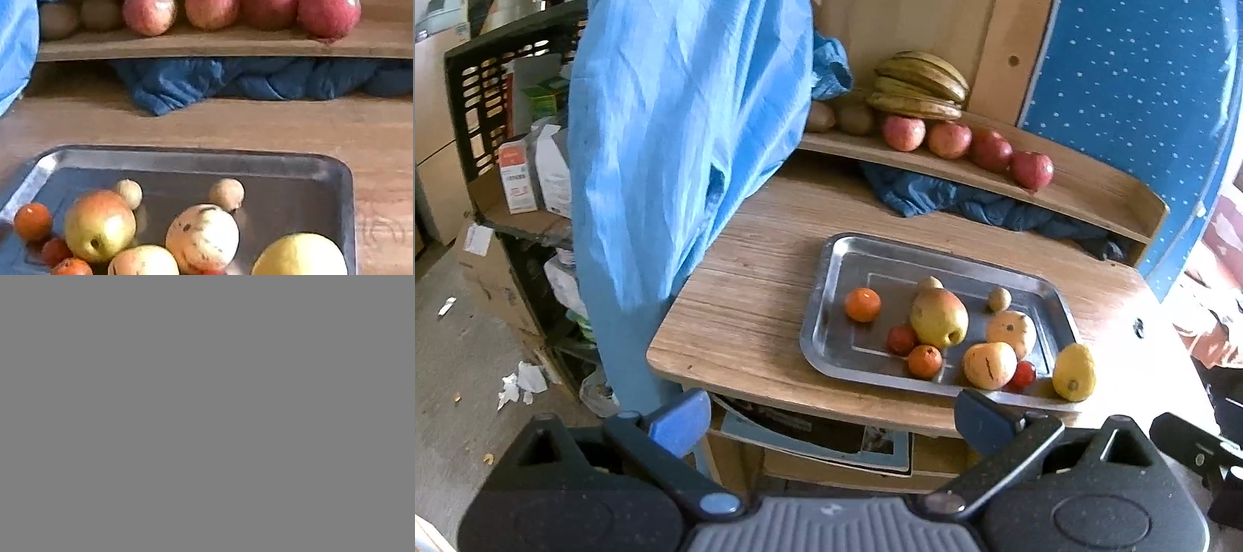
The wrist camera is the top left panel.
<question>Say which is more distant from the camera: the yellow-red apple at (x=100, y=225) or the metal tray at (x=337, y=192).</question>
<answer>The metal tray.</answer>
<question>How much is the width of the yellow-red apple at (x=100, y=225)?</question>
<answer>Roughly 5.3 cm.</answer>
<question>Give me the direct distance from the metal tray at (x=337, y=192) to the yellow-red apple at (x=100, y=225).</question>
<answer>Roughly 19.6 cm.</answer>
